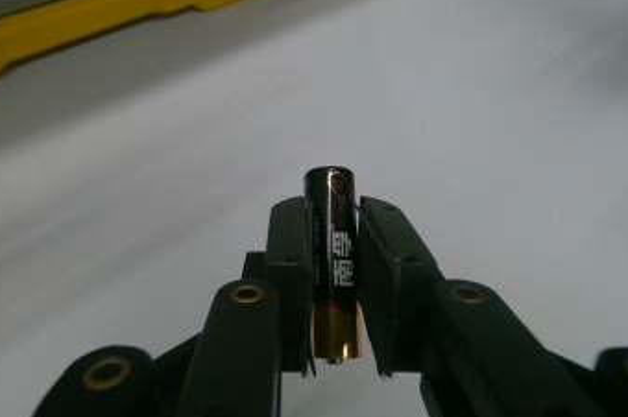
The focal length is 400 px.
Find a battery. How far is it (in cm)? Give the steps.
Position in the image: (329, 189)
Edges: (328, 166), (337, 362)
Size in pixels = sqrt((337 - 328)^2 + (362 - 166)^2) = 196 px
Real size: about 4.3 cm
Depth = focal length * real size / size in pixels = 400 * 4.3 / 196 = 8.8 cm
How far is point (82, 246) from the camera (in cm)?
16.4
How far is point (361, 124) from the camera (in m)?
0.21
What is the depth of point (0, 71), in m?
0.20
